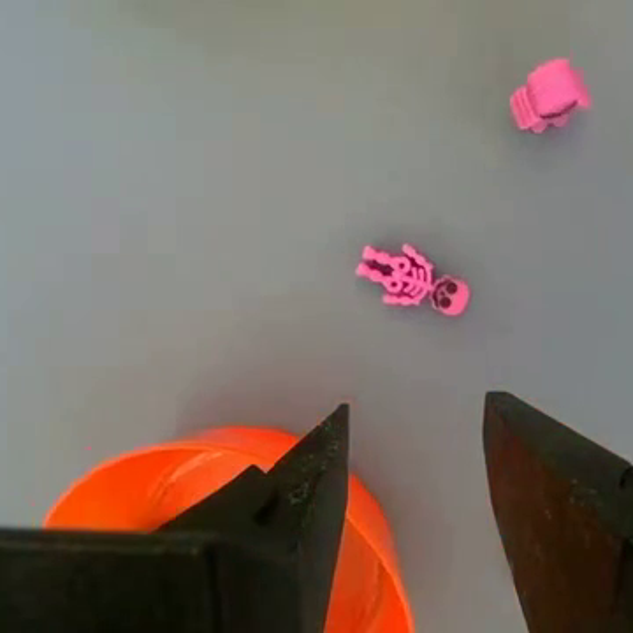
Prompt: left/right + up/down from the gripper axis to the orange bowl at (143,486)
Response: Move 7.9 cm to the left and 6.0 cm down.

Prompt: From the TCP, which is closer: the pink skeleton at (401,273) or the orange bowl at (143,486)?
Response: That's the pink skeleton.

